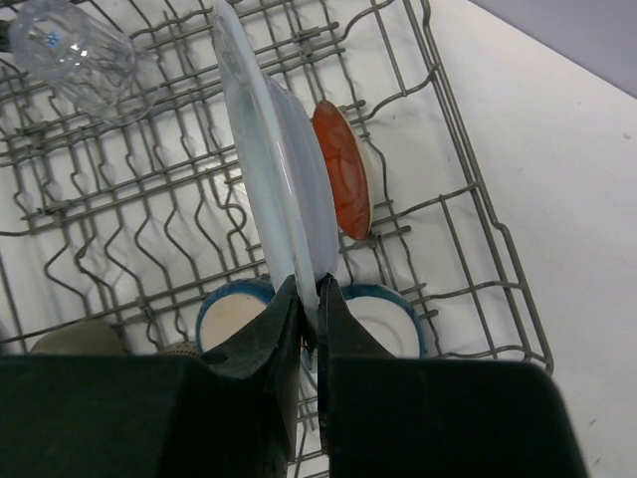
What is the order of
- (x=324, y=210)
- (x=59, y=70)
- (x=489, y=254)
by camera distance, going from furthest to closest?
(x=489, y=254)
(x=59, y=70)
(x=324, y=210)

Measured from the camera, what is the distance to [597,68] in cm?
38.6

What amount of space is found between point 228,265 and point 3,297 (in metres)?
0.23

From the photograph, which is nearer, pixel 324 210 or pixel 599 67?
pixel 324 210

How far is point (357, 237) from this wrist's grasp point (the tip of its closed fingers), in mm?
176

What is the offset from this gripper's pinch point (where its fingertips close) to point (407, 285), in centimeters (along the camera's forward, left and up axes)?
(23.0, -8.4, -2.8)

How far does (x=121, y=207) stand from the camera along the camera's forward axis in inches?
15.46

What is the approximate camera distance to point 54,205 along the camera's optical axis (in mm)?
386

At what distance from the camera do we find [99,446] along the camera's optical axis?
0.097 ft

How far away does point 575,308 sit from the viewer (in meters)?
0.38

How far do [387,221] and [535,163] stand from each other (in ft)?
0.52

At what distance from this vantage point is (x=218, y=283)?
0.39 meters

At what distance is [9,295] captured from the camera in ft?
1.28

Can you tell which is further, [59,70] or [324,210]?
[59,70]

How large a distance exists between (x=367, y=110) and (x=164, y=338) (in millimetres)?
303

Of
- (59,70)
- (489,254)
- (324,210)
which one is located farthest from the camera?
(489,254)

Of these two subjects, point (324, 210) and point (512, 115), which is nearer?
point (324, 210)

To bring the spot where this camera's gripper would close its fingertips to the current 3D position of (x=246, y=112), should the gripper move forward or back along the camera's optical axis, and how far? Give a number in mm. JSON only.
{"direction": "forward", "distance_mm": 32}

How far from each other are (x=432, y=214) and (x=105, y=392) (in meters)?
0.38

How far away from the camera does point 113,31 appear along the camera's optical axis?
13.14 inches

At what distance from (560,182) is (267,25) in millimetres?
334

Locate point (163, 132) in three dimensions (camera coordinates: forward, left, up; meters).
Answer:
(0.395, 0.165, 0.106)

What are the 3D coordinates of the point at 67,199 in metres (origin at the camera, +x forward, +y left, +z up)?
(0.388, 0.260, 0.037)

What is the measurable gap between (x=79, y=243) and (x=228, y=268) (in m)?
0.15

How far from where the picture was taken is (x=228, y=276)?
0.39m

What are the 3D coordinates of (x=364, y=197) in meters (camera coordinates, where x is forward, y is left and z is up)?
(0.285, -0.028, 0.029)

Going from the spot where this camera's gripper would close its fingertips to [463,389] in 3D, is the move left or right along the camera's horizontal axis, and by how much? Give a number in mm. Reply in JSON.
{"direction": "right", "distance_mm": 17}
